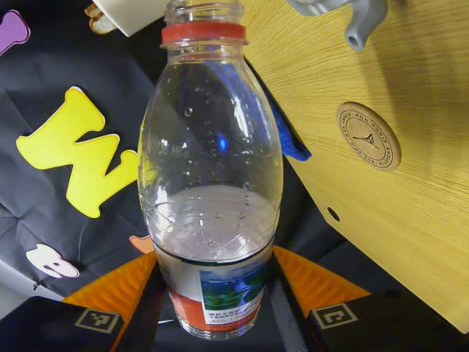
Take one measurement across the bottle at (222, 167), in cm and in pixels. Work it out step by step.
Physical size ≈ 5.6 cm
Edges: (139, 167), (282, 167)
Size in pixels = 282 - 139 = 143 px
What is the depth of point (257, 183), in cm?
8.9
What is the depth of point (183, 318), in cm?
11.5
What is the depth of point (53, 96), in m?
0.545
